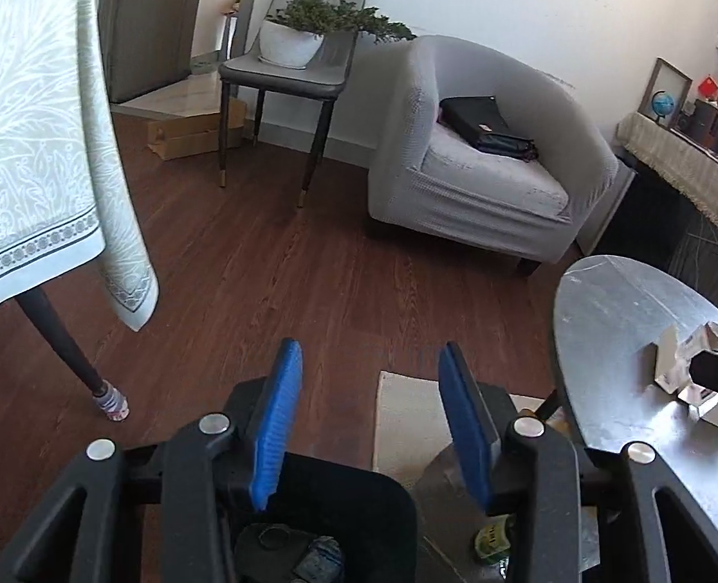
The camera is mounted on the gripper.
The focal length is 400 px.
Question: how far away is the spot at (371, 197) from the camera in this shot
(A) 65.6 centimetres
(B) 211.1 centimetres
(C) 117.7 centimetres
Answer: (C) 117.7 centimetres

Question: How far from the spot at (371, 197) is the spot at (179, 151)?
(A) 41.5 centimetres
(B) 83.4 centimetres
(C) 20.7 centimetres
Answer: (B) 83.4 centimetres

Question: Report the depth value at the dark green trash bin @ (372, 550).
(A) 47.2 centimetres
(B) 33.1 centimetres
Answer: (A) 47.2 centimetres

Question: What distance separates the spot at (460, 537) from the camera?
(A) 96.8 centimetres
(B) 187.7 centimetres
(C) 50.0 centimetres
(D) 363.8 centimetres
Answer: (C) 50.0 centimetres

Question: depth from camera for the grey armchair @ (488, 164)
(A) 350.5 centimetres
(B) 637.5 centimetres
(C) 192.7 centimetres
(D) 105.9 centimetres
Answer: (D) 105.9 centimetres

